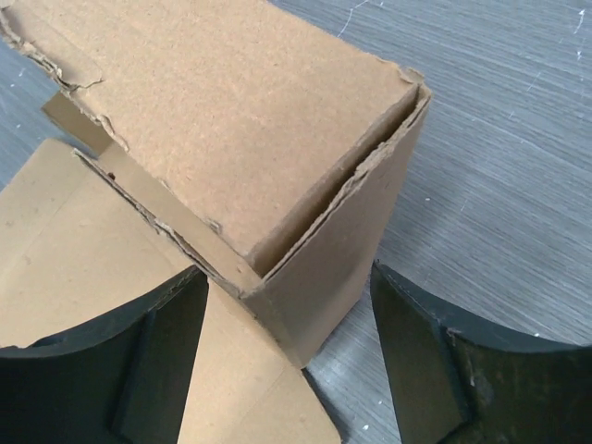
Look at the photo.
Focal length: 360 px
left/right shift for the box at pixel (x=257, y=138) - Left: 0.5 centimeters
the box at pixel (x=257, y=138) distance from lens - 8.3 centimeters
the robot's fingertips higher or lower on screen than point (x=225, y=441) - Higher
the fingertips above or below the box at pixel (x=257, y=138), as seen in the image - Below
